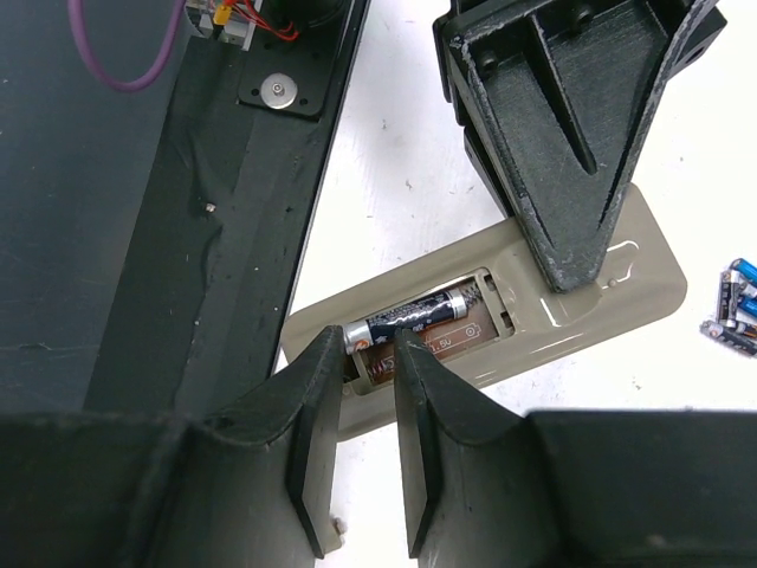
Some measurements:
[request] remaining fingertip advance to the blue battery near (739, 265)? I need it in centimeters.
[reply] 14.8 centimeters
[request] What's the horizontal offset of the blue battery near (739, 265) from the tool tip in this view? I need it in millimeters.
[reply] 272 millimeters to the right
